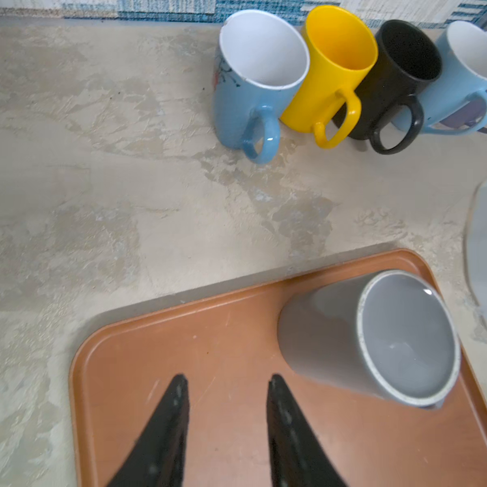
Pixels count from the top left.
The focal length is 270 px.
1. which direction does the blue mug near x=464, y=87 need to go to line up with the gripper, right or left as seen in the picture?
Left
2. Can you tell me whether the yellow mug near x=339, y=39 is more than 20 cm from the gripper's fingertips in a straight line?
Yes
3. Moving forward 10 cm, would the gripper's fingertips go farther than the blue mug near x=464, y=87?
No
